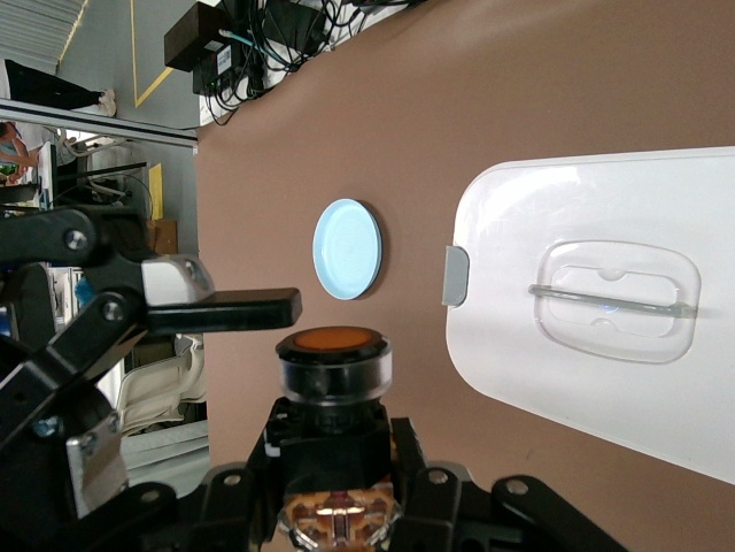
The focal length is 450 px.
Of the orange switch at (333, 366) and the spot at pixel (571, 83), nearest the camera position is the orange switch at (333, 366).
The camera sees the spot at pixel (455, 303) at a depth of 0.473 metres.
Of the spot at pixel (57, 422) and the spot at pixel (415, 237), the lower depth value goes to the spot at pixel (57, 422).
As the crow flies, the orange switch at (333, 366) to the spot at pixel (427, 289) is 0.582 metres.
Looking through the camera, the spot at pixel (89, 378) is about 0.134 metres away.
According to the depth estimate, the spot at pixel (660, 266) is 0.339 metres from the camera.
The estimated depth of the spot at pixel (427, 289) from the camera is 0.696 metres.
